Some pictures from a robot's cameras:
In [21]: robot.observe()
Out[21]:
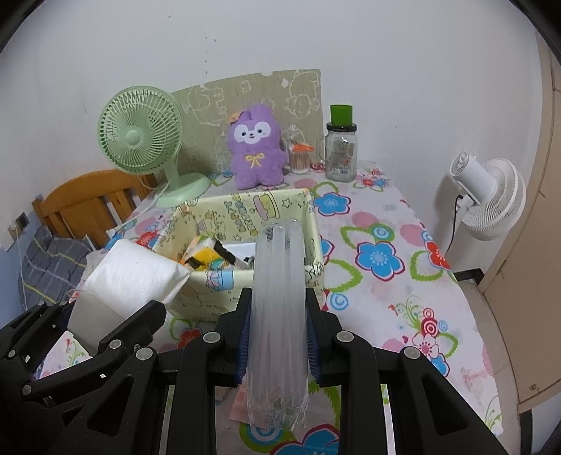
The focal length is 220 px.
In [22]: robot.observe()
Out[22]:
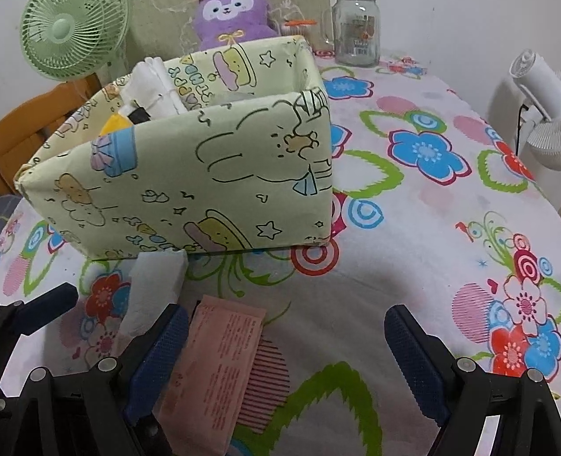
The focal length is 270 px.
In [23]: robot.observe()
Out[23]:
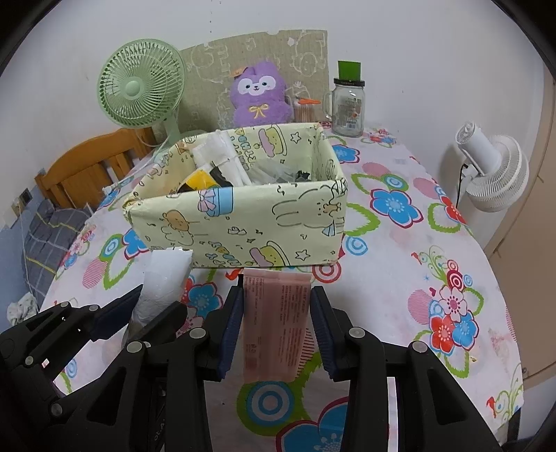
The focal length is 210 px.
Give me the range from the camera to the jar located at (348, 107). roughly 15.3 inches
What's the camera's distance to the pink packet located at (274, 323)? roughly 4.7 inches
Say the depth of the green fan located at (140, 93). roughly 11.4 inches
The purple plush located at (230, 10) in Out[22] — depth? roughly 13.5 inches
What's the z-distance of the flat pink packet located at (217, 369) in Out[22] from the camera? roughly 4.7 inches
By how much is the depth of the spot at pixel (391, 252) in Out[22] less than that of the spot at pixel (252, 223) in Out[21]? 7.0 inches
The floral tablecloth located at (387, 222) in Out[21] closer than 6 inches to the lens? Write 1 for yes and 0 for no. 0
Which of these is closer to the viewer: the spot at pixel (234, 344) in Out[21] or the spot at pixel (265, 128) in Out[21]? the spot at pixel (234, 344) in Out[21]
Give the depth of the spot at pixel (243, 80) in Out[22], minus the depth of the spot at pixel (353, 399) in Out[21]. 6.7 inches
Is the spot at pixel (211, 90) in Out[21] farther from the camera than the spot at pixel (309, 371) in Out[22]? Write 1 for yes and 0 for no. 1
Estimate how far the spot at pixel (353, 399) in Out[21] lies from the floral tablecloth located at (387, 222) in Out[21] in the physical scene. roughly 15.3 inches
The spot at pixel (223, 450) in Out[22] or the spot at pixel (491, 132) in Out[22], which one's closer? the spot at pixel (223, 450) in Out[22]
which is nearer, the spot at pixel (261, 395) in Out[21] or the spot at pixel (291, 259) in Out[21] the spot at pixel (261, 395) in Out[21]
